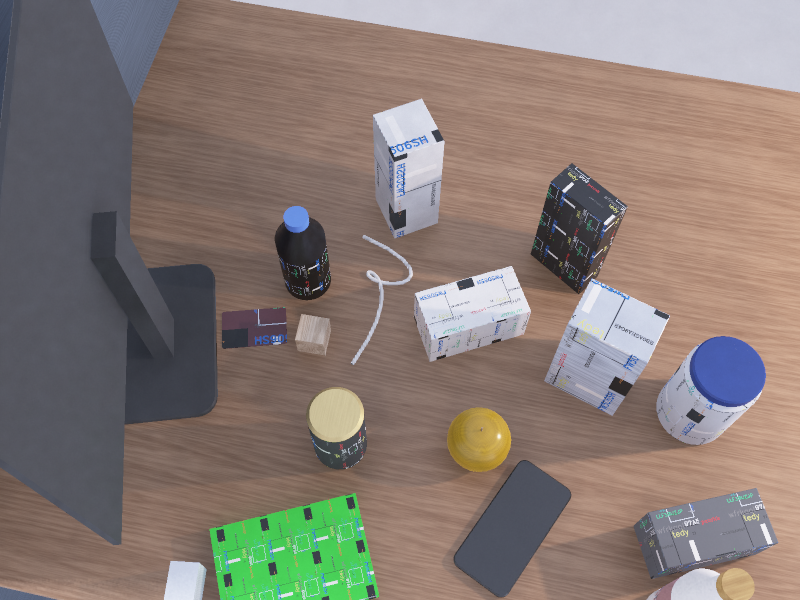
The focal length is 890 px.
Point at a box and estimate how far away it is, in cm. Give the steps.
Position in the image: (605, 346)
Edges: (566, 328), (644, 367)
Size in the image = √((644 - 566)² + (367 - 328)²) = 87 px
Physical size ≈ 9.5 cm
Distance = focal length · physical size / size in the image = 890 · 9.5 / 87 = 97.2 cm
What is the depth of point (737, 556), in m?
1.030
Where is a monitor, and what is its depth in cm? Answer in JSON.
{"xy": [84, 276], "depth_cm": 89.3}
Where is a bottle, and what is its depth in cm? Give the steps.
Position in the image: (303, 254)
Edges: (279, 256), (326, 249)
Size in the image = √((326 - 279)² + (256 - 249)²) = 48 px
Physical size ≈ 6.0 cm
Distance = focal length · physical size / size in the image = 890 · 6.0 / 48 = 111.2 cm
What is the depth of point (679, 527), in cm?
100.1
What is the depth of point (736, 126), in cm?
133.9
